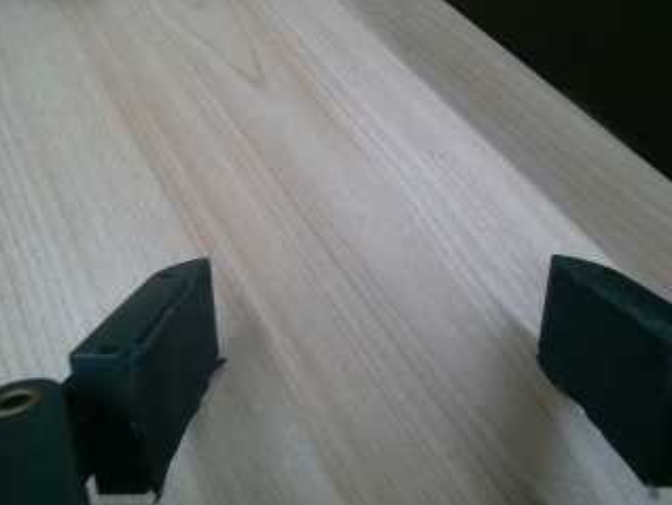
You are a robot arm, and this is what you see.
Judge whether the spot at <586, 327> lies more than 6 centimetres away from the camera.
Yes.

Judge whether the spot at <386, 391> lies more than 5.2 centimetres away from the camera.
Yes.

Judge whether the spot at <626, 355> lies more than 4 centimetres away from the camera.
Yes.

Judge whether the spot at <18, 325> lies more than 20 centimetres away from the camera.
No.

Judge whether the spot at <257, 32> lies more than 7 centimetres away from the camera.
Yes.

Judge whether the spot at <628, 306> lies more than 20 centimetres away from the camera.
No.

